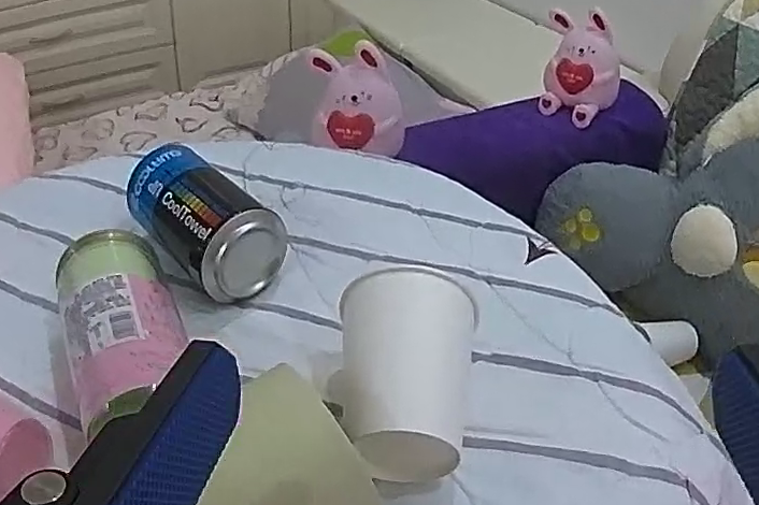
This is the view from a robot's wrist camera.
- From where this photo was taken, how far away is the green-and-pink can (inches)? Number only.
= 10.5
- i wonder if the white paper cup @ (409,322) is wider than 3 inches
True or false?
= false
- Range to the white paper cup @ (409,322) (inches)? Number only.
= 11.7
